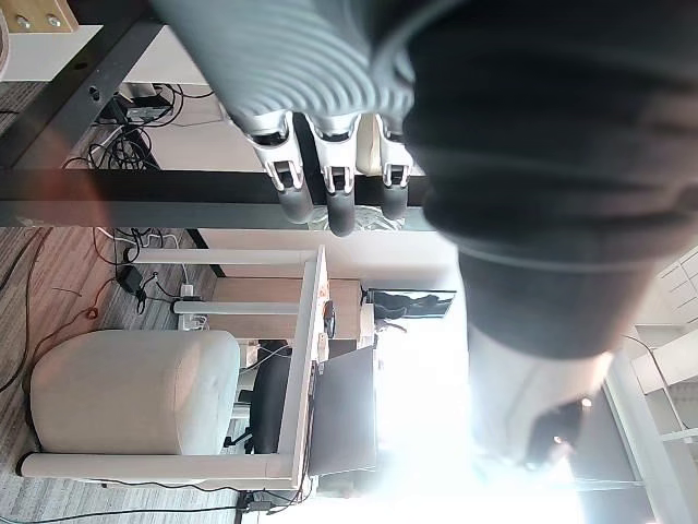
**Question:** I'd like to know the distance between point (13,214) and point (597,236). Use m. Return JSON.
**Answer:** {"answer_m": 0.262}

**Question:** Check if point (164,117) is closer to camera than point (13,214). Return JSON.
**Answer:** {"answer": false}

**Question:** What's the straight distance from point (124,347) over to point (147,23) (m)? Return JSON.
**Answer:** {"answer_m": 0.802}

